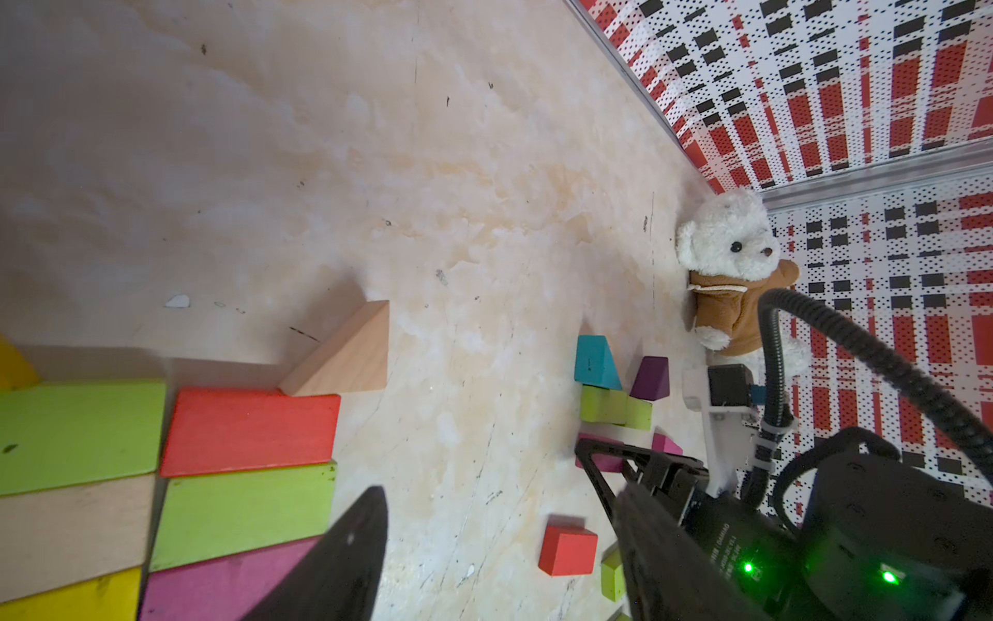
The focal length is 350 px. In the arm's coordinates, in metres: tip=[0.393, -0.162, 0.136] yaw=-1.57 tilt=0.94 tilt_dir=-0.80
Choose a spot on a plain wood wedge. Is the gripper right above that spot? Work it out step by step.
Plain wood wedge: at (349, 349)
Going straight down, the gripper lands at: (338, 433)
Offset right in the image ≈ -0.008 m (as if seen from straight overhead; perspective puts the point's pixel right of the landing spot)
Offset up in the image ≈ 0.040 m
Image right, in the arm's axes = (cos(yaw), sin(yaw)) = (cos(-1.57), sin(-1.57)) = (0.001, -1.000)
Image up, in the arm's axes = (-sin(yaw), cos(yaw)) = (1.000, 0.001)
Move = offset right · image right + offset up · image up = -0.008 · (0.001, -1.000) + 0.040 · (1.000, 0.001) = (0.040, 0.008) m
Target = tip + move = (0.393, -0.162) + (0.040, 0.008) = (0.433, -0.154) m
Length of the move = √(0.040² + 0.008²) = 0.041 m
Lined up (within 0.02 m)? 0.041 ≥ 0.02, so no
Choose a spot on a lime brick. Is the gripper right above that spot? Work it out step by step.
Lime brick: at (241, 516)
Going straight down, the gripper lands at: (338, 433)
Offset right in the image ≈ -0.041 m
Offset up in the image ≈ -0.023 m
Image right, in the arm's axes = (cos(yaw), sin(yaw)) = (cos(-1.57), sin(-1.57)) = (0.001, -1.000)
Image up, in the arm's axes = (-sin(yaw), cos(yaw)) = (1.000, 0.001)
Move = offset right · image right + offset up · image up = -0.041 · (0.001, -1.000) + (-0.023) · (1.000, 0.001) = (-0.023, 0.041) m
Target = tip + move = (0.393, -0.162) + (-0.023, 0.041) = (0.370, -0.121) m
Length of the move = √((-0.023)² + 0.041²) = 0.047 m
Lined up (within 0.02 m)? 0.047 ≥ 0.02, so no
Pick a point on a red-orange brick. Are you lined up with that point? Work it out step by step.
Red-orange brick: at (250, 429)
Going straight down, the gripper lands at: (338, 433)
Offset right in the image ≈ -0.041 m
Offset up in the image ≈ 0.009 m
Image right, in the arm's axes = (cos(yaw), sin(yaw)) = (cos(-1.57), sin(-1.57)) = (0.001, -1.000)
Image up, in the arm's axes = (-sin(yaw), cos(yaw)) = (1.000, 0.001)
Move = offset right · image right + offset up · image up = -0.041 · (0.001, -1.000) + 0.009 · (1.000, 0.001) = (0.009, 0.041) m
Target = tip + move = (0.393, -0.162) + (0.009, 0.041) = (0.402, -0.121) m
Length of the move = √(0.009² + 0.041²) = 0.042 m
Lined up (within 0.02 m)? 0.042 ≥ 0.02, so no
